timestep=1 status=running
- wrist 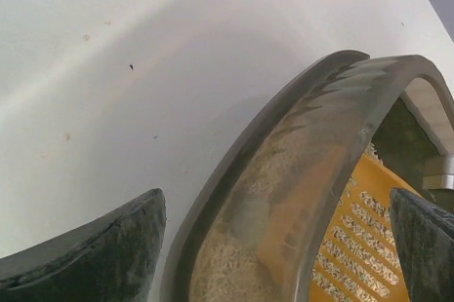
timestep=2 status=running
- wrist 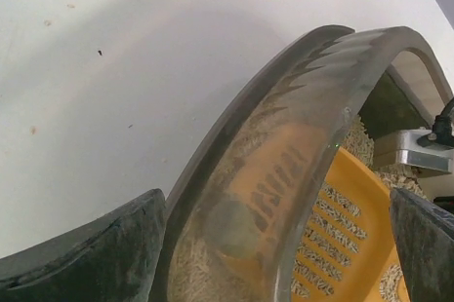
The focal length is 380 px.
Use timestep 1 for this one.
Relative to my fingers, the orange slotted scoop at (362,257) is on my right.
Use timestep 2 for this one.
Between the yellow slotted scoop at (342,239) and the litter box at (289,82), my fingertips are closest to the litter box.
